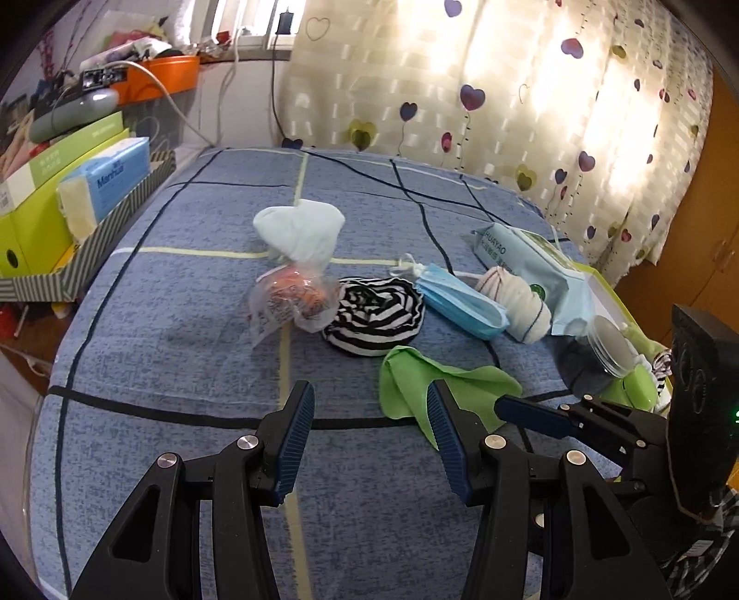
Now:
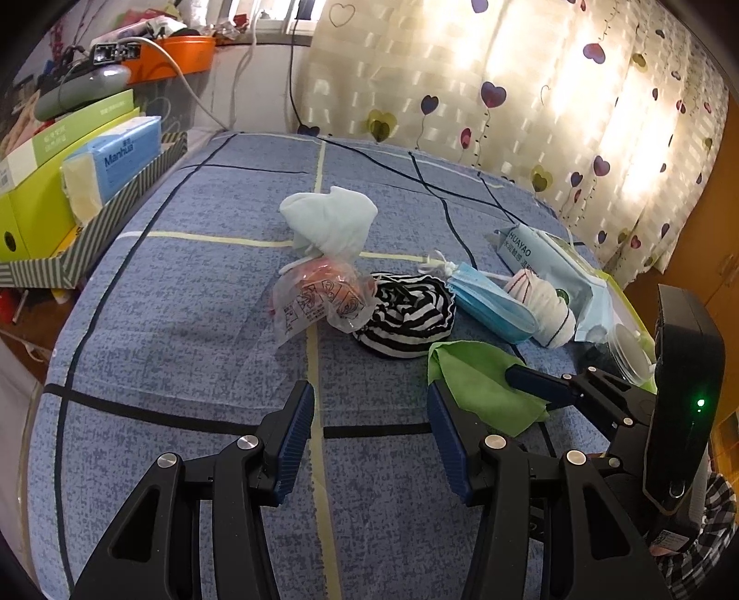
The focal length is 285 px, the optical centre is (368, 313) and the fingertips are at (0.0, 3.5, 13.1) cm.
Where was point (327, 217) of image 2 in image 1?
[294, 228]
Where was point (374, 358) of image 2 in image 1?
[342, 357]
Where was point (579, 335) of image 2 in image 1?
[556, 329]
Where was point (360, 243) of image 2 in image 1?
[329, 250]
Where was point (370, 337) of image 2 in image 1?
[338, 337]
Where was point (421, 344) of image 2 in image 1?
[387, 342]
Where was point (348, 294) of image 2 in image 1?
[312, 297]
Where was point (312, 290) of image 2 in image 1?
[280, 296]
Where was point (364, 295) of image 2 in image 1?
[329, 298]
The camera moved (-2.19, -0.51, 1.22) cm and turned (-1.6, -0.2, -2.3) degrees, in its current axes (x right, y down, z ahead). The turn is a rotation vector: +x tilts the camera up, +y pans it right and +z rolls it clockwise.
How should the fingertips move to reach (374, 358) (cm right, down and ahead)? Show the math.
Same point in image 1: (342, 357)
Lens distortion: small
Corrected for the turn = (342, 357) rotated by (1.6, 0.2, 2.3) degrees = (342, 348)
Disparity in x = 342 - 374 = -32 px
Pixels from centre = 342 - 368 = -26 px
Depth = (focal length · move right - pixels from centre · move ahead) / disparity = (285 · (-2.19) - (-26) · 1.22) / (-32) = (-624.15 - (-31.72)) / (-32) = -592.43 / (-32) = 18.5 cm
Right of the camera = (x - centre x) · depth / focal length = (374 - 368) · 18.5 / 285 = 0.4 cm
Down from the camera = (y - centre y) · depth / focal length = (358 - 313) · 18.5 / 285 = 2.9 cm
Offset = (right, down, depth) - fingertips = (0.4, 2.9, 18.5) - (0.0, 3.5, 13.1) = (0.4, -0.6, 5.4) cm
Would closing now pinch that exact spot? no
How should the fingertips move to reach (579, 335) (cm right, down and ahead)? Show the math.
Same point in image 1: (556, 329)
Lens distortion: too large to triangulate
Depth ≈ 22.1 cm
Right of the camera ≈ 20.4 cm
Down from the camera ≈ 2.1 cm
Offset = (right, down, depth) - fingertips = (20.4, 2.1, 22.1) - (0.0, 3.5, 13.1) = (20.4, -1.4, 9.0) cm
Would closing now pinch that exact spot? no
